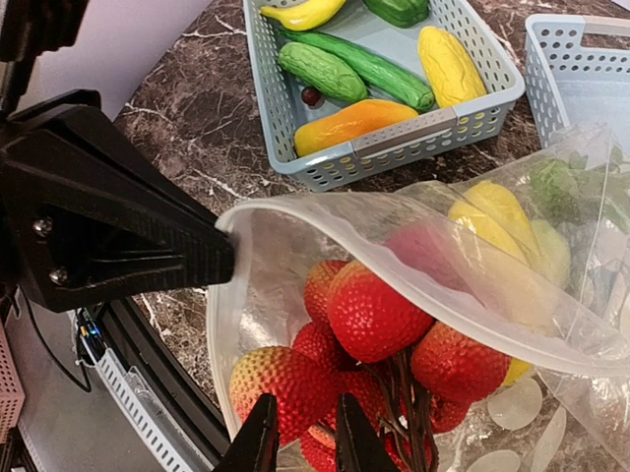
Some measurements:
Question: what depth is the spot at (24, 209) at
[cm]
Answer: 7.7 centimetres.

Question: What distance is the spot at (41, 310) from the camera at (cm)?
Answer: 47.6 centimetres.

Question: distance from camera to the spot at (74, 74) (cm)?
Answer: 43.0 centimetres.

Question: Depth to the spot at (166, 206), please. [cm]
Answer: 9.2 centimetres.

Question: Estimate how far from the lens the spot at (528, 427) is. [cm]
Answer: 20.9 centimetres.

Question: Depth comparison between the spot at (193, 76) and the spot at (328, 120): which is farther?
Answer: The spot at (193, 76).

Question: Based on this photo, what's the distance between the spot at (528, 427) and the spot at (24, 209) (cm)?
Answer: 34.5 centimetres.

